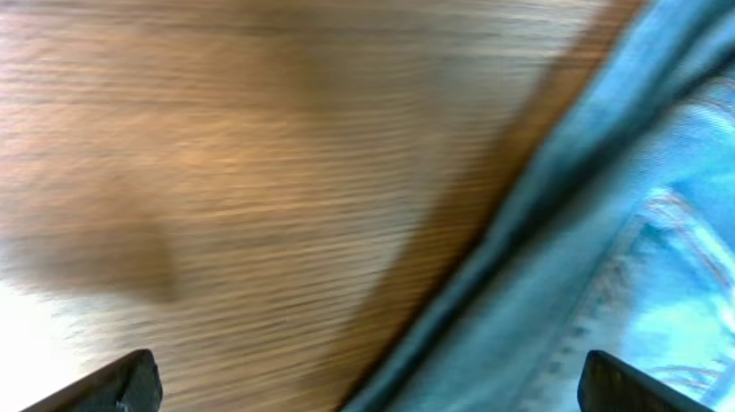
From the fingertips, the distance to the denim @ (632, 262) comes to 0.11 m.
